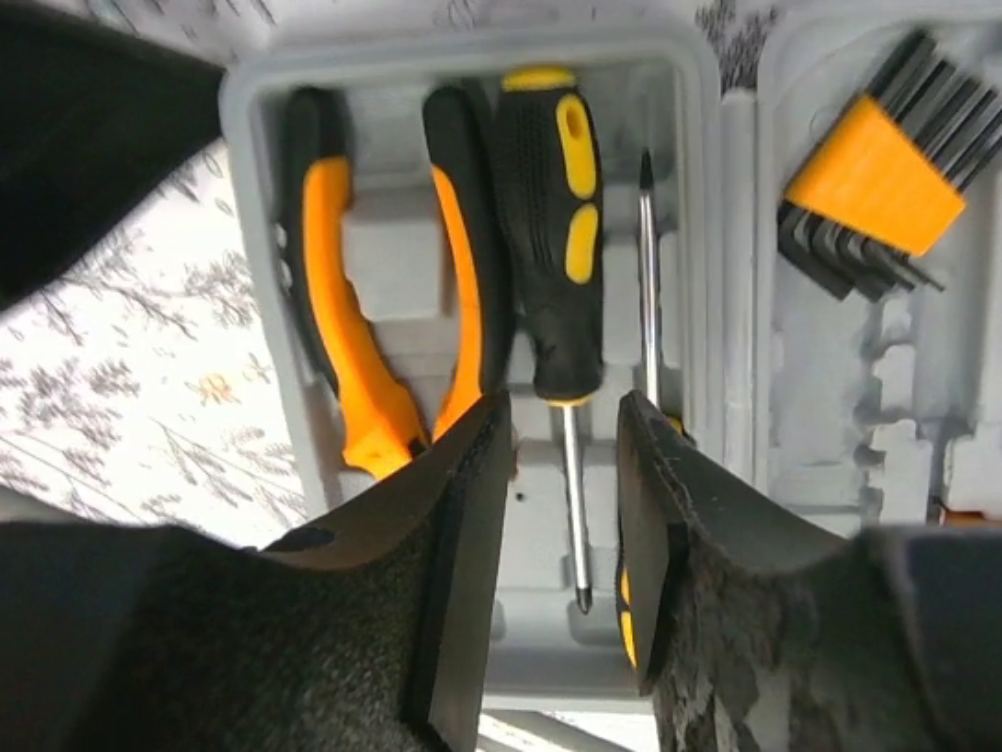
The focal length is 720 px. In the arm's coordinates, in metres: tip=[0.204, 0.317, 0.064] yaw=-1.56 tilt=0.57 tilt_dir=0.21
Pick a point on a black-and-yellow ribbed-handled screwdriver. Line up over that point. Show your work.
Black-and-yellow ribbed-handled screwdriver: at (548, 238)
Where the gripper would land: (582, 345)
Error right in the image ~ -0.007 m
Error up in the image ~ 0.029 m
Image right, in the arm's axes = (cos(yaw), sin(yaw)) = (cos(-1.56), sin(-1.56)) = (0.011, -1.000)
Image up, in the arm's axes = (-sin(yaw), cos(yaw)) = (1.000, 0.011)
Move = error right * image right + error up * image up = -0.007 * (0.011, -1.000) + 0.029 * (1.000, 0.011) = (0.029, 0.007) m
Goal = tip + move = (0.204, 0.317) + (0.029, 0.007) = (0.233, 0.324) m
Distance to move = sqrt(0.029**2 + 0.007**2) = 0.030 m
Lined up before the move (within 0.02 m)? 0.030 >= 0.02, so no
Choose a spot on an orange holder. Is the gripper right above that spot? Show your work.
Orange holder: at (872, 173)
Where the gripper would land: (582, 345)
Error right in the image ~ 0.068 m
Error up in the image ~ 0.043 m
Image right, in the arm's axes = (cos(yaw), sin(yaw)) = (cos(-1.56), sin(-1.56)) = (0.011, -1.000)
Image up, in the arm's axes = (-sin(yaw), cos(yaw)) = (1.000, 0.011)
Move = error right * image right + error up * image up = 0.068 * (0.011, -1.000) + 0.043 * (1.000, 0.011) = (0.044, -0.068) m
Goal = tip + move = (0.204, 0.317) + (0.044, -0.068) = (0.248, 0.249) m
Distance to move = sqrt(0.044**2 + (-0.068)**2) = 0.081 m
Lined up (within 0.02 m)? 0.081 >= 0.02, so no
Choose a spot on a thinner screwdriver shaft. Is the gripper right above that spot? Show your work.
Thinner screwdriver shaft: at (648, 274)
Where the gripper would land: (582, 345)
Error right in the image ~ 0.016 m
Error up in the image ~ 0.018 m
Image right, in the arm's axes = (cos(yaw), sin(yaw)) = (cos(-1.56), sin(-1.56)) = (0.011, -1.000)
Image up, in the arm's axes = (-sin(yaw), cos(yaw)) = (1.000, 0.011)
Move = error right * image right + error up * image up = 0.016 * (0.011, -1.000) + 0.018 * (1.000, 0.011) = (0.018, -0.016) m
Goal = tip + move = (0.204, 0.317) + (0.018, -0.016) = (0.222, 0.301) m
Distance to move = sqrt(0.018**2 + (-0.016)**2) = 0.024 m
Lined up (within 0.02 m)? 0.024 >= 0.02, so no
